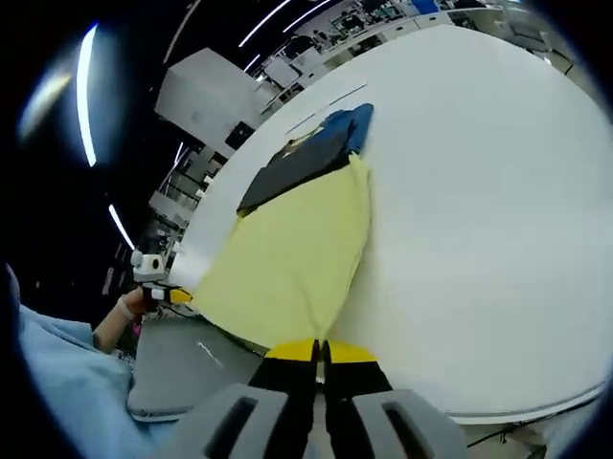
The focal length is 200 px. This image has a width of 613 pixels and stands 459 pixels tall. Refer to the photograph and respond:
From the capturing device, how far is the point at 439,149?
0.514 ft

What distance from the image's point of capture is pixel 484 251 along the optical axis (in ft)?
0.326

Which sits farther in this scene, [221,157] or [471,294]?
[221,157]

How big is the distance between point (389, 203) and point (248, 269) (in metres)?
0.196

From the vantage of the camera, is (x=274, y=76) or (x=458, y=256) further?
(x=274, y=76)

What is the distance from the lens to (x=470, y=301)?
94mm

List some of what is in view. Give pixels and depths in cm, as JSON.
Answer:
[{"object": "garment", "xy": [287, 258], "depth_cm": 21.5}]

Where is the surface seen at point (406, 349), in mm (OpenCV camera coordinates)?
(58, 68, 109)

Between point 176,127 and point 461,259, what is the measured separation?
4.038 m

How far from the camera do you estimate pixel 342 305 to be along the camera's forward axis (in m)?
0.149

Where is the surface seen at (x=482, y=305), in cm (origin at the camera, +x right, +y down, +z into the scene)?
(9.9, 3.7, 8.7)

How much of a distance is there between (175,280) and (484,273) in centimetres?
118.3

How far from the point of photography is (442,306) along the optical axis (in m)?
0.106

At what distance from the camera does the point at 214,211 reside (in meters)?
0.774

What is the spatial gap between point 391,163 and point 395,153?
16mm

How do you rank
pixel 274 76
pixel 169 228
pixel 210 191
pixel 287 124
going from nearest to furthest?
pixel 287 124, pixel 210 191, pixel 274 76, pixel 169 228

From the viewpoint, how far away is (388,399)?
5.1cm

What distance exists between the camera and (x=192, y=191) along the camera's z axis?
478.6 centimetres
